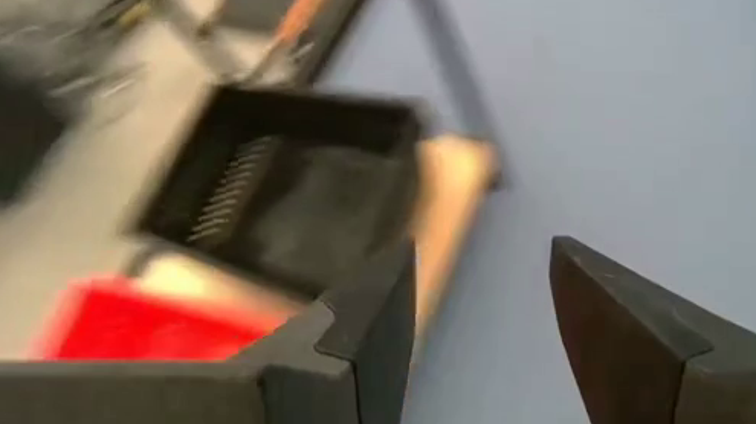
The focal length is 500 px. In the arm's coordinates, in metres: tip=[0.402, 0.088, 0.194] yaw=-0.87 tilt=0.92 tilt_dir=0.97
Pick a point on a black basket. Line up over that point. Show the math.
Black basket: pixel (289, 182)
Going straight down, the gripper lands at: (577, 386)
Gap right in the image ≈ -0.159 m
Gap up in the image ≈ 0.121 m
Image right, in the arm's axes = (cos(yaw), sin(yaw)) = (cos(-0.87), sin(-0.87)) = (0.645, -0.764)
Image up, in the arm's axes = (-sin(yaw), cos(yaw)) = (0.764, 0.645)
Move = gap right × image right + gap up × image up = -0.159 × (0.645, -0.764) + 0.121 × (0.764, 0.645) = (-0.010, 0.200) m
Target = tip + move = (0.402, 0.088) + (-0.010, 0.200) = (0.392, 0.288) m
Length of the move = √((-0.010)² + 0.200²) = 0.200 m
Lined up to begin with (within 0.02 m)? 0.200 ≥ 0.02, so no
